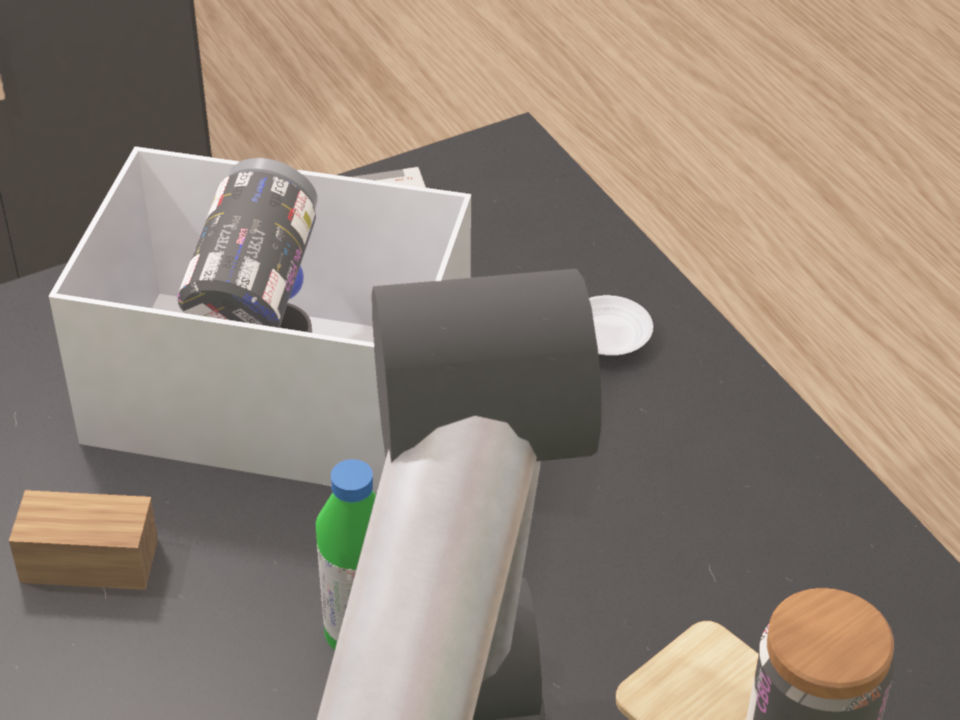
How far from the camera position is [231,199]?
1.510m

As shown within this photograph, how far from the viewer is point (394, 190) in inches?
62.34

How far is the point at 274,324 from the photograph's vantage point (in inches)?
58.64

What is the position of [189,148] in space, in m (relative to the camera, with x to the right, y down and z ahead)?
(-0.451, -0.329, 2.883)

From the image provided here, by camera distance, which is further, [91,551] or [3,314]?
[3,314]

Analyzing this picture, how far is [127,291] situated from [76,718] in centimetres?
41.6

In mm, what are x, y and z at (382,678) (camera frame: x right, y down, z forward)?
(-47, 153, 891)

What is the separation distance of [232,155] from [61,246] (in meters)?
0.427

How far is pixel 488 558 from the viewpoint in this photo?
0.916m

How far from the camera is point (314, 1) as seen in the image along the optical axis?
359.0 centimetres

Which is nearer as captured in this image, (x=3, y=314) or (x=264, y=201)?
(x=264, y=201)

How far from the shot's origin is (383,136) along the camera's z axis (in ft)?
10.762

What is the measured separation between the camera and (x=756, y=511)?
5.065ft

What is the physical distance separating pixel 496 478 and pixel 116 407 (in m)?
0.704

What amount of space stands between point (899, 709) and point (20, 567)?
0.692 metres

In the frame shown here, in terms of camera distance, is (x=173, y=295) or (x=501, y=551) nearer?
(x=501, y=551)

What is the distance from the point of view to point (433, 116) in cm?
332.4

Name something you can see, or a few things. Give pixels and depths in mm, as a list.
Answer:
- block [84, 540]: 1449 mm
